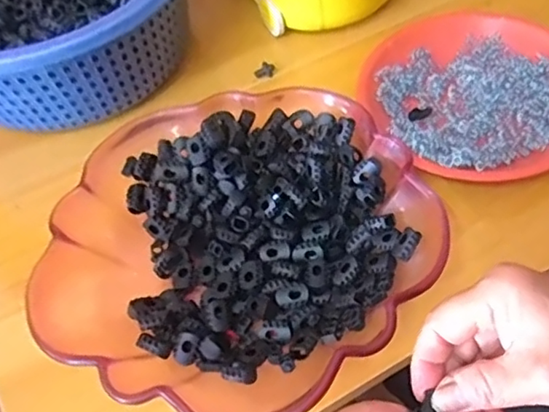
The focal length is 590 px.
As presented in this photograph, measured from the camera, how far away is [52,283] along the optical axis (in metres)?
0.393

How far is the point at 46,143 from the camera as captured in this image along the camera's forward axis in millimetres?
555

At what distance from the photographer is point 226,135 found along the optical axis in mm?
449

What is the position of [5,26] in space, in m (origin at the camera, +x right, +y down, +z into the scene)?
(-0.195, -0.131, 0.504)

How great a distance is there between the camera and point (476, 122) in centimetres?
47.0

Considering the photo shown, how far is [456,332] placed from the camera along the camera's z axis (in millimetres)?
264

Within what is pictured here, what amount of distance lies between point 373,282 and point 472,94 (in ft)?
0.700

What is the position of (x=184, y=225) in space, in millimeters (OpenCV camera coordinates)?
(-61, 15, 440)

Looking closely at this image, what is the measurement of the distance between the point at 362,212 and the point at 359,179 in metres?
0.024

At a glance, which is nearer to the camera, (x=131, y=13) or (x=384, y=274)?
(x=384, y=274)

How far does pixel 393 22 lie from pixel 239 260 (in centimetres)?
31.9

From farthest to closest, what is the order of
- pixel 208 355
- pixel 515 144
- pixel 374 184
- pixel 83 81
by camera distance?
pixel 83 81 > pixel 515 144 > pixel 374 184 > pixel 208 355

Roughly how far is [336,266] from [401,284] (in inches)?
1.92

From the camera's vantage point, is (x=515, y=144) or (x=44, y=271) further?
(x=515, y=144)

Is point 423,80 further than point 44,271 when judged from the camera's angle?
Yes

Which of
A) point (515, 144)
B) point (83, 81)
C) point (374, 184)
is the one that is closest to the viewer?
point (374, 184)

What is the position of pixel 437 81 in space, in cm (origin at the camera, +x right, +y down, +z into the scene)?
(14.3, -10.9, 51.2)

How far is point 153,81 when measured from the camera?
550 millimetres

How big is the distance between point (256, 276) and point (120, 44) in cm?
22.1

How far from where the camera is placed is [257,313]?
1.281ft

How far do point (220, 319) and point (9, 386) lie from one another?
141 mm

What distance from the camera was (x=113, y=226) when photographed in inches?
17.56

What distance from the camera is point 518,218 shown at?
422 millimetres
